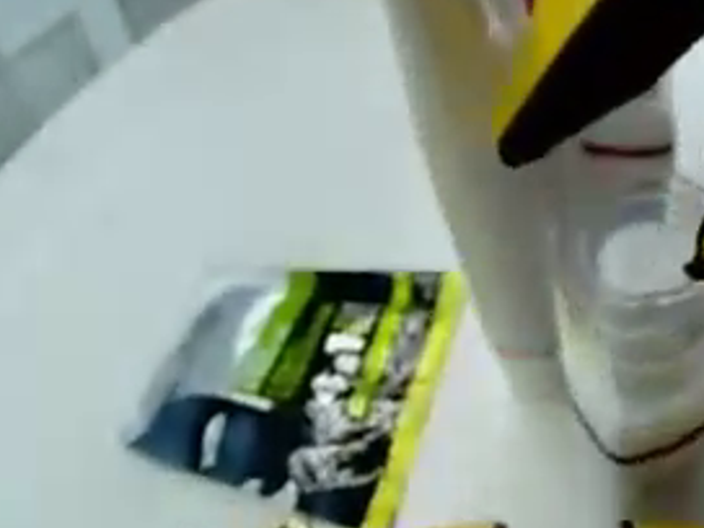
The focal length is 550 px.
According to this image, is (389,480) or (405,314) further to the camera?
(405,314)

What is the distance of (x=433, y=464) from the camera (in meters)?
0.185

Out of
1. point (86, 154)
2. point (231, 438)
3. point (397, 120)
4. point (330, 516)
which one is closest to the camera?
point (330, 516)

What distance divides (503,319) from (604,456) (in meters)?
0.061

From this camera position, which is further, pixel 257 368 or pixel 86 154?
pixel 86 154

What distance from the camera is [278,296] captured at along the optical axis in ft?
0.911

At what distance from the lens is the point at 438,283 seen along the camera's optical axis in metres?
0.240

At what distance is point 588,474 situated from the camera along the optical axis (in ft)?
0.517

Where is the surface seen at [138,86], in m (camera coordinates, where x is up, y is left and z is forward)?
(0.248, 0.329, 0.734)

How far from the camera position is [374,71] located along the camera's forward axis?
17.34 inches

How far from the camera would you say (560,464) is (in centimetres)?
16.4

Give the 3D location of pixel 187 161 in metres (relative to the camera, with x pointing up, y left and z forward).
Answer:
(0.084, 0.144, 0.450)

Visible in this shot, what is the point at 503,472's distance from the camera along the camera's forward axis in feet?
0.562

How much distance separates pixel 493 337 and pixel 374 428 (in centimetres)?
6.6

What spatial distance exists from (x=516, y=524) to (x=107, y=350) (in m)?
0.260

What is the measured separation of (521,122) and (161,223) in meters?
0.354

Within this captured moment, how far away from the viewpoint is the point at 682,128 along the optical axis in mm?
257
